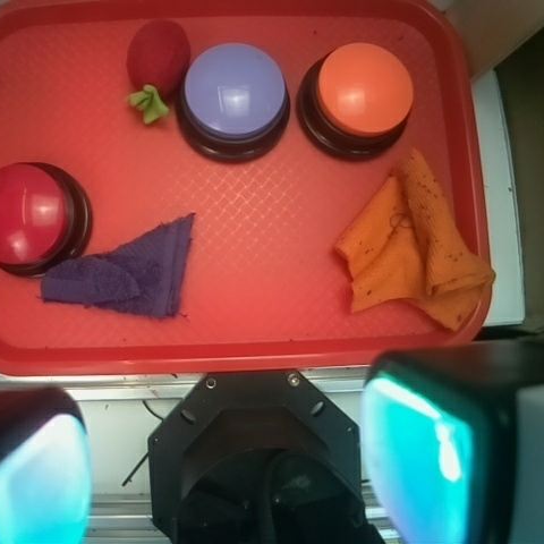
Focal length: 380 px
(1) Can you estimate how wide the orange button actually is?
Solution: About 7.0 cm.
